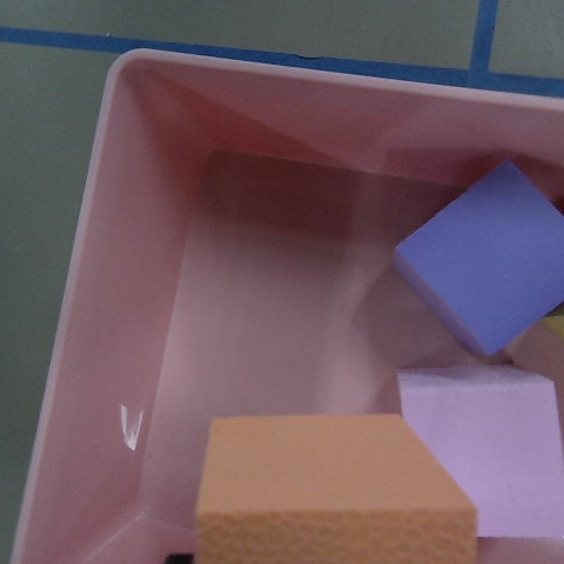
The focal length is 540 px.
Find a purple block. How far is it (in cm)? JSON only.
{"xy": [497, 259], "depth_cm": 23.7}
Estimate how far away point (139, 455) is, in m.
0.31
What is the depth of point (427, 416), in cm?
23.0
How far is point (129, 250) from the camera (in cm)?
26.2
